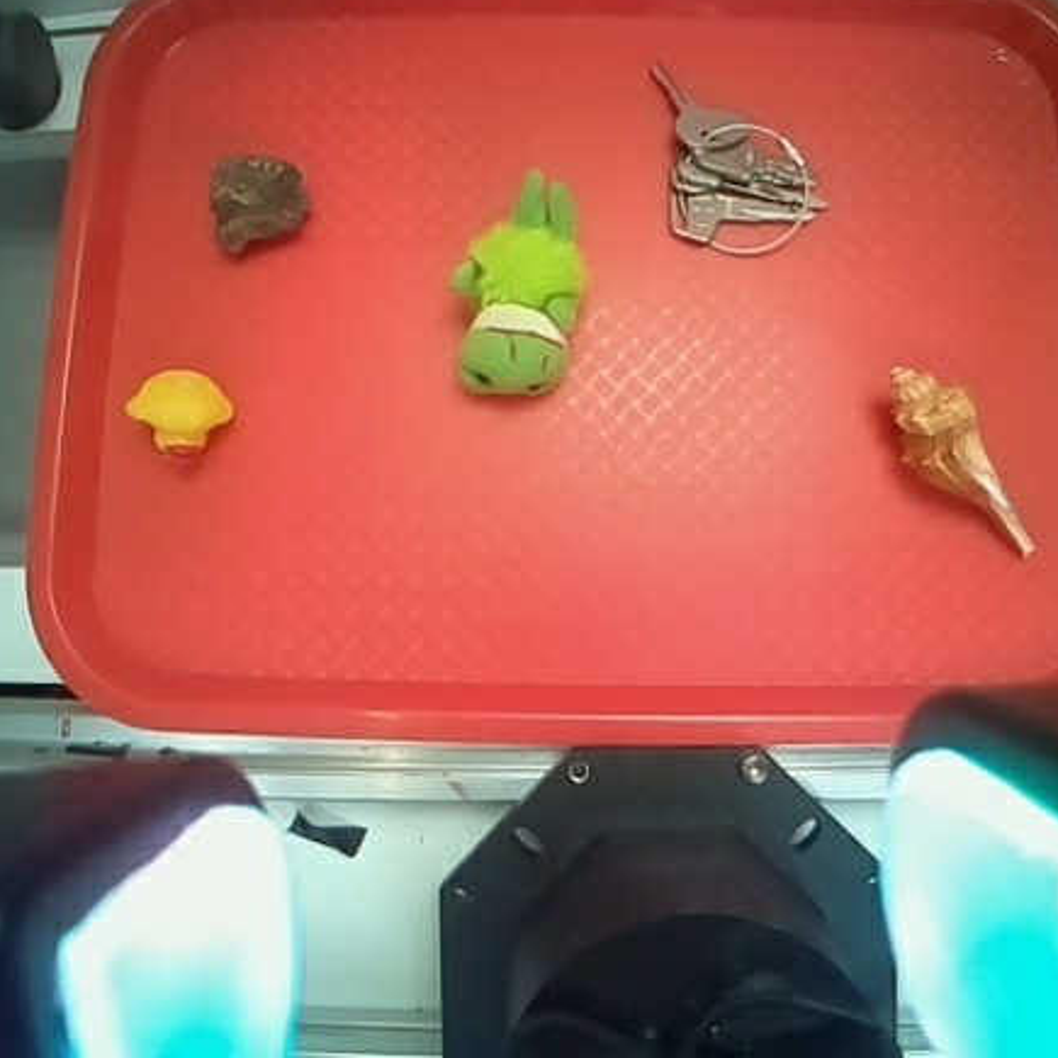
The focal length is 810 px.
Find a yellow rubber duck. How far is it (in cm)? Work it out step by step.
Location: (181, 402)
Edge pixels: (148, 378), (205, 435)
Size in pixels = sqrt((205 - 148)^2 + (435 - 378)^2) = 81 px
True size: about 2.8 cm
Depth = focal length * true size / size in pixels = 810 * 2.8 / 81 = 28.0 cm
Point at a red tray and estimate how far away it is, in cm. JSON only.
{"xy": [689, 546], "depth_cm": 29.1}
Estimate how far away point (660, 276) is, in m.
0.301
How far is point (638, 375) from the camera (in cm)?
29.7
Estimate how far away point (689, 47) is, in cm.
31.0
